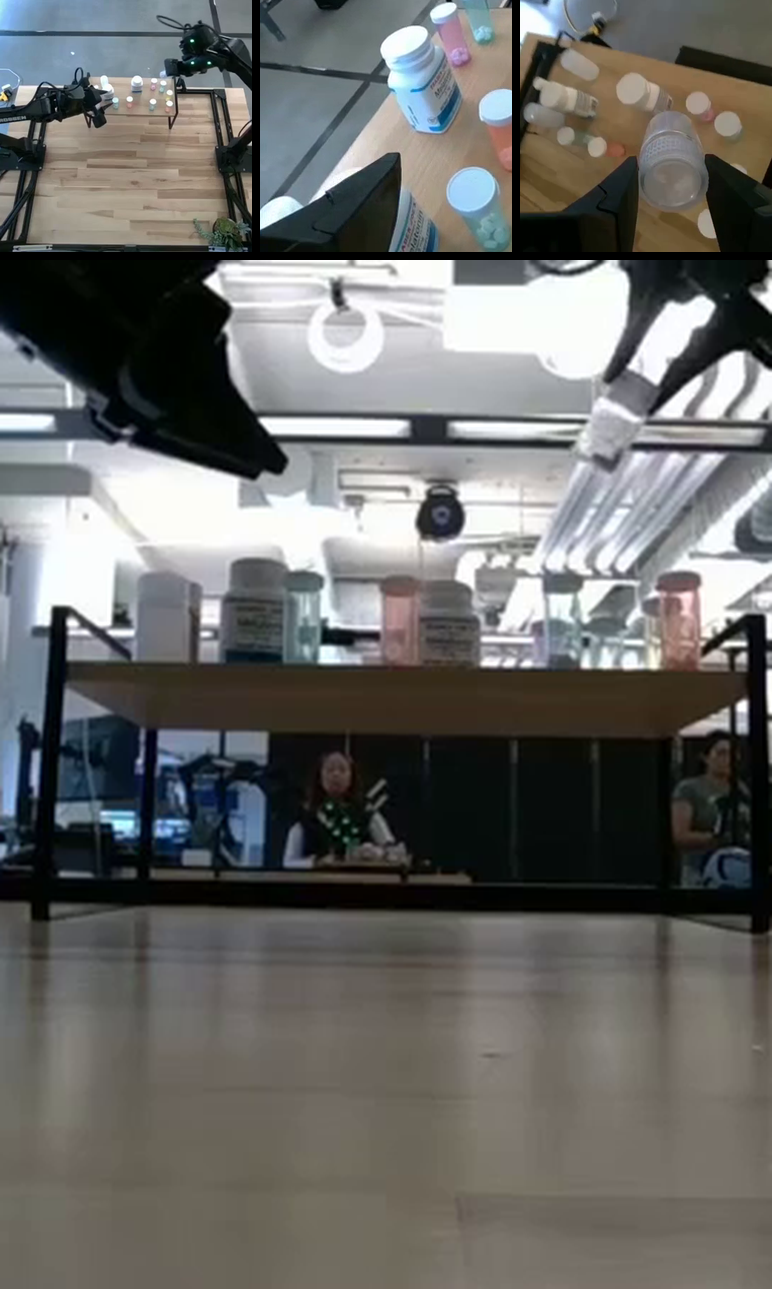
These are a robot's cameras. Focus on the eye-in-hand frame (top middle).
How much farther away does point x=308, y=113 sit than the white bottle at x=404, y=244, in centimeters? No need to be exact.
206 centimetres
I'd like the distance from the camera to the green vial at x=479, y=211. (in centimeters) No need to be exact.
16 centimetres
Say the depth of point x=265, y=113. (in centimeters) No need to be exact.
246 centimetres
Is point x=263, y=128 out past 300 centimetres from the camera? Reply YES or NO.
NO
